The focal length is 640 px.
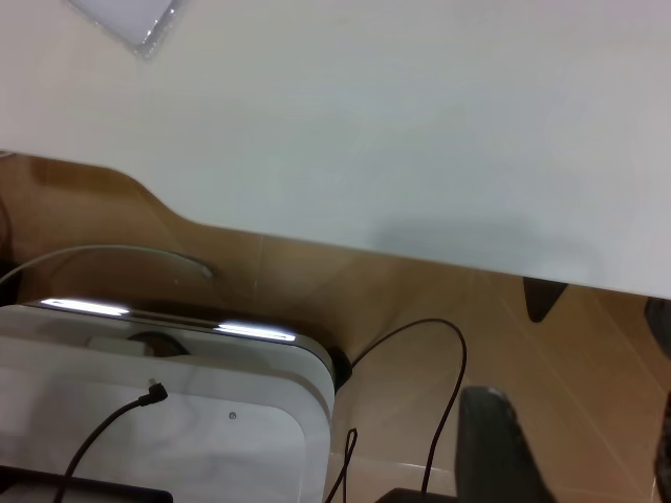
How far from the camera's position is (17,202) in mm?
1106

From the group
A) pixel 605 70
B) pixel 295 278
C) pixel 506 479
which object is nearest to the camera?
pixel 506 479

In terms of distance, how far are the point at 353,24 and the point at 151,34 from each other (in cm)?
12.4

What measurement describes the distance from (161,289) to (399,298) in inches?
16.32

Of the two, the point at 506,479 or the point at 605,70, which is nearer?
the point at 506,479

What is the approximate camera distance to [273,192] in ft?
1.324

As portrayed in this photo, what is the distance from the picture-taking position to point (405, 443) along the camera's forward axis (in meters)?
1.142

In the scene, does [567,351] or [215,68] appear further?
[567,351]

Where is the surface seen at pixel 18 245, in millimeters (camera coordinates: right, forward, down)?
(-541, 1118, -19)

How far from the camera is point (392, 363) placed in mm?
1115

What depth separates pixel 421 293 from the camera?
3.612 feet

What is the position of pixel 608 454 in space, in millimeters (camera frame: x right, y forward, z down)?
(492, 1135, 349)

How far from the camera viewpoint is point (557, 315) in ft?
3.596

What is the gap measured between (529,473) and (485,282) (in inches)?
40.72

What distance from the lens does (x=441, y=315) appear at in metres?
1.105

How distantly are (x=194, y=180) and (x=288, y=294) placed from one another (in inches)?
28.06

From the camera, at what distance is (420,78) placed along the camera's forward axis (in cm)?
39.4

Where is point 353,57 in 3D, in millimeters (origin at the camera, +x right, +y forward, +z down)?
(15, 394, -123)

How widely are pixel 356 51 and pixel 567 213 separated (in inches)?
6.49

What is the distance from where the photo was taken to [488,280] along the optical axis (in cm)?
109.7

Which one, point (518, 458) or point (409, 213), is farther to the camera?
point (409, 213)

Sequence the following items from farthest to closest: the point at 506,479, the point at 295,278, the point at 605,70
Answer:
the point at 295,278 → the point at 605,70 → the point at 506,479

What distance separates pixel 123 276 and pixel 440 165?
0.841 metres
